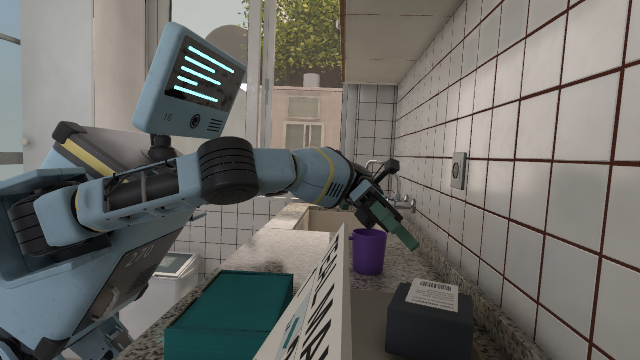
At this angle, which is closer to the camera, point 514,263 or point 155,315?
point 514,263

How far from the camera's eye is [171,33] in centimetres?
63.5

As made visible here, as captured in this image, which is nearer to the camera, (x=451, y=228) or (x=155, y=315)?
(x=451, y=228)

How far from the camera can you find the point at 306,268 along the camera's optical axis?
897mm

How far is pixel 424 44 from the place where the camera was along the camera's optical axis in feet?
4.07

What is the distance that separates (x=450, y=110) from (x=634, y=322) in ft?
2.32

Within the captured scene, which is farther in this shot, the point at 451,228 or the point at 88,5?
the point at 88,5

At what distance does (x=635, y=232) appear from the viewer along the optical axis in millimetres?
332

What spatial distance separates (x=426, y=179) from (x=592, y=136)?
0.78 m

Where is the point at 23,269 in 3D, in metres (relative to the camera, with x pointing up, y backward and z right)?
(-0.161, -0.599, -0.532)

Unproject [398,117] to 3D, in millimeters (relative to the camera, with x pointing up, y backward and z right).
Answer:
(353, -1888, 444)

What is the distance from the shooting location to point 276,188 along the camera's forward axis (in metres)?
0.60

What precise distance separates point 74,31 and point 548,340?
213.5cm

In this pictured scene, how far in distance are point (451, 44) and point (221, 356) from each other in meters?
0.97

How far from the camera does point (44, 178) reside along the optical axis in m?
0.57

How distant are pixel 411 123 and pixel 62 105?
1.71 meters

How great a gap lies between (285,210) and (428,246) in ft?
2.96

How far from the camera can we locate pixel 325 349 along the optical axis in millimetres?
88

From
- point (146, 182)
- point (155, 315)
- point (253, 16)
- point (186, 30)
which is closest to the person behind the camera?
point (146, 182)

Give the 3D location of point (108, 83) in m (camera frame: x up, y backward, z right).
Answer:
(0.509, -1.760, -1.115)

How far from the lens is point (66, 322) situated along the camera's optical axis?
705 millimetres

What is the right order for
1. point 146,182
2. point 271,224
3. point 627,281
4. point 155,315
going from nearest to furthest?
point 627,281
point 146,182
point 271,224
point 155,315

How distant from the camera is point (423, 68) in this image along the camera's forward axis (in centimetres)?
131.9
